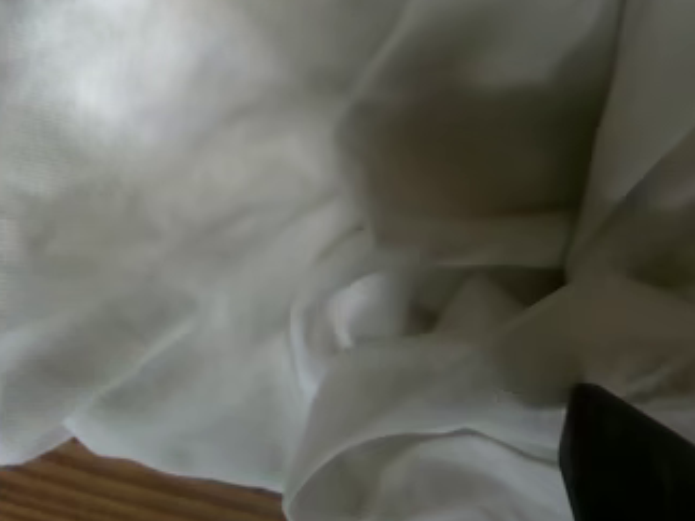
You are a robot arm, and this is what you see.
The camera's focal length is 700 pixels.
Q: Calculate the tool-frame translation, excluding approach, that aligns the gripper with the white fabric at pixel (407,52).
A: 1.9 centimetres right and 4.2 centimetres up.
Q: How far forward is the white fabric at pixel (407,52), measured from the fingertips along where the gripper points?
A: Roughly 3.1 centimetres.
